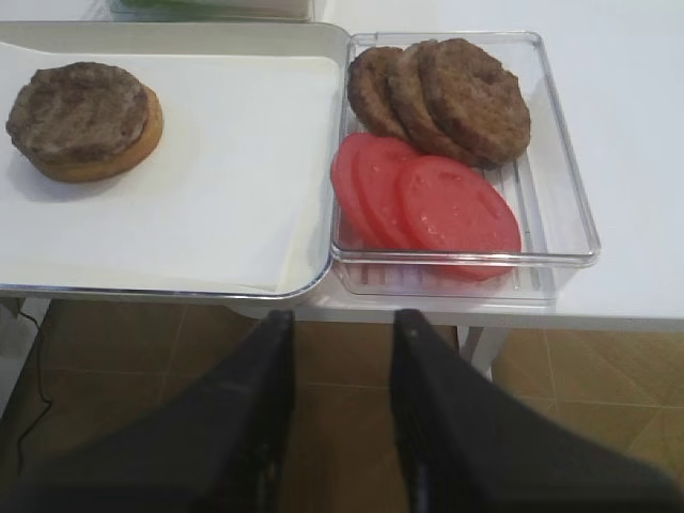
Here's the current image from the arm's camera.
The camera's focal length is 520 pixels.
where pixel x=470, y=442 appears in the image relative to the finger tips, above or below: below
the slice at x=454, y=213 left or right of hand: right
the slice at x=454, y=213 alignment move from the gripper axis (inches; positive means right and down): 3, 1
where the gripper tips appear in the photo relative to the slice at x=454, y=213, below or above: below
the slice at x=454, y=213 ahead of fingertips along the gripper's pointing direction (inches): 7
